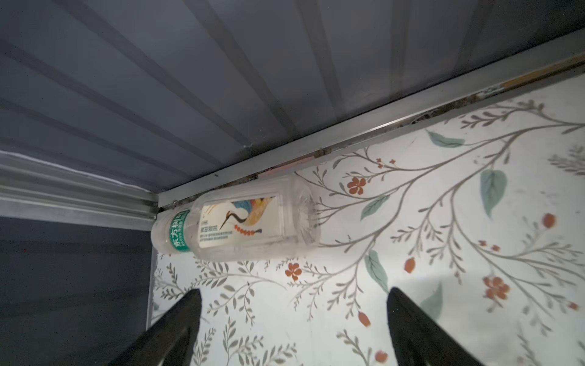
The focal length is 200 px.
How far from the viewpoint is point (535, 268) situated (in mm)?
129

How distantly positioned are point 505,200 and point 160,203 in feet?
1.294

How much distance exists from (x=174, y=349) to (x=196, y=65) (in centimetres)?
16.0

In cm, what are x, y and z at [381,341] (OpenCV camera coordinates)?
(6.5, 10.7, 14.9)

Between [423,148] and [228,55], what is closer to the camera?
[228,55]

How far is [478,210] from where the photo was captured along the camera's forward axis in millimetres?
147

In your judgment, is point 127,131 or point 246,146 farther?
point 246,146

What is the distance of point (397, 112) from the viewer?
0.672ft

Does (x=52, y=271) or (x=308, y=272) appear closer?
(x=308, y=272)

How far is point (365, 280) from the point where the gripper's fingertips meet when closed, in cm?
9.3

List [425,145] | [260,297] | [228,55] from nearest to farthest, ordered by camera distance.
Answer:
1. [228,55]
2. [425,145]
3. [260,297]

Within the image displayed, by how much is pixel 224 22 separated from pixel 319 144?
136mm

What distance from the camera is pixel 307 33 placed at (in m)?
0.142

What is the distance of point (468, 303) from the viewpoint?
137mm

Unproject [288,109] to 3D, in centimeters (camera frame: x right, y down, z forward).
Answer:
(-0.4, -6.9, 20.7)

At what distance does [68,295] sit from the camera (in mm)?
238

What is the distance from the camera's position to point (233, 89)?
6.90 inches

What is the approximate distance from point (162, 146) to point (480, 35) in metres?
0.312

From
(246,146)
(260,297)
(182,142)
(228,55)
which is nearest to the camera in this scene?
(228,55)

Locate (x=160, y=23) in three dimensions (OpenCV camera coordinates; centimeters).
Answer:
(-7.9, -9.0, 12.3)

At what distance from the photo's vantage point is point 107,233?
0.289 m

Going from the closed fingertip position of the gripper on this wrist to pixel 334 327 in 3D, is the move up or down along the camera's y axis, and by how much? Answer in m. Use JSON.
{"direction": "down", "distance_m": 0.056}

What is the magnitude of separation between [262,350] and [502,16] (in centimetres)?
31.4

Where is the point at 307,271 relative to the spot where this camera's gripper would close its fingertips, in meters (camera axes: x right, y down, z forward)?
(0.014, 0.023, 0.089)

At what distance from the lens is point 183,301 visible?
0.083 metres

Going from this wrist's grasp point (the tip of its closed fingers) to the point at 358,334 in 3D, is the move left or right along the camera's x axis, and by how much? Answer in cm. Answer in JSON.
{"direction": "right", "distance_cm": 5.1}

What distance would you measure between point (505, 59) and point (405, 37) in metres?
0.104
